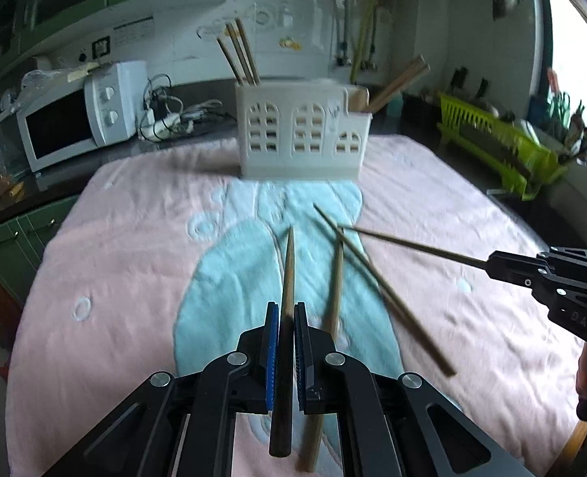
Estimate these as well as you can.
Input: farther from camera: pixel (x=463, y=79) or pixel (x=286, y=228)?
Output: Pixel (x=463, y=79)
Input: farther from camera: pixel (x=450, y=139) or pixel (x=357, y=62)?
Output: Pixel (x=357, y=62)
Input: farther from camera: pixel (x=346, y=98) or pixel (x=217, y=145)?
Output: Pixel (x=217, y=145)
